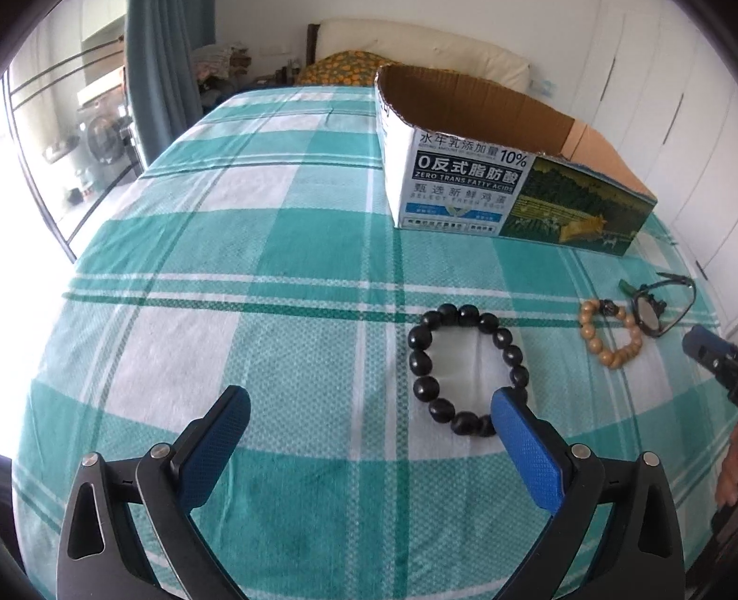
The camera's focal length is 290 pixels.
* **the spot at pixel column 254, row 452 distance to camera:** 4.4 inches
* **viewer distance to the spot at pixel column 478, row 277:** 7.4 inches
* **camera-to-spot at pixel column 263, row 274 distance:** 6.8 inches
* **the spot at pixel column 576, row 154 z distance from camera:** 11.6 inches
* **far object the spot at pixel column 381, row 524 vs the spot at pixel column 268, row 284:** the spot at pixel column 268, row 284
